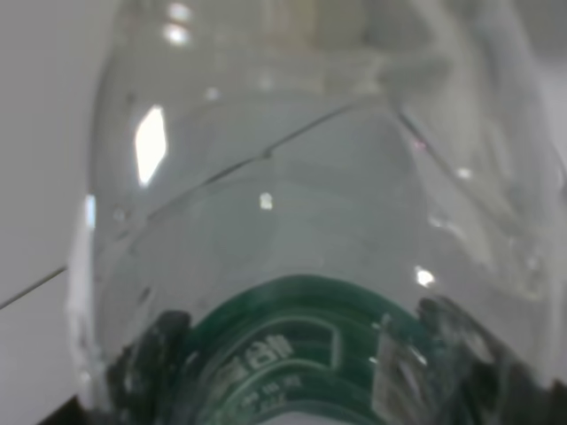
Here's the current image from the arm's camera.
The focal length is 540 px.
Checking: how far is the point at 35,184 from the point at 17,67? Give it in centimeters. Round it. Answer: about 7 centimeters
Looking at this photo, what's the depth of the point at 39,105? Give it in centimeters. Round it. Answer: about 33 centimeters
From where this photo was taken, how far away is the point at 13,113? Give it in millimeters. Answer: about 329 millimeters
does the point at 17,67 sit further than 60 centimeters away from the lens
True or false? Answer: false
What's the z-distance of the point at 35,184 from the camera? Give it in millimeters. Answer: about 329 millimeters
